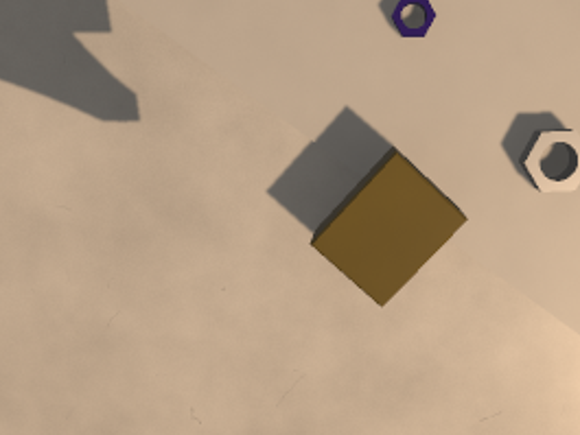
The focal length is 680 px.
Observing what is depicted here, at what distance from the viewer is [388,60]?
0.973 feet

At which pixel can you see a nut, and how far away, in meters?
(572,169), 0.286 meters

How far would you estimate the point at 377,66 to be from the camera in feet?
0.976

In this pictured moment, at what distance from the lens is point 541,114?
0.292 meters

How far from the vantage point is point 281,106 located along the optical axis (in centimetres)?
30.6

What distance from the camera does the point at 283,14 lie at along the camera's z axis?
299 mm

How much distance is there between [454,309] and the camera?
0.314 m

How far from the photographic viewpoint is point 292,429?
334 mm

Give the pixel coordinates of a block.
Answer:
(388, 228)
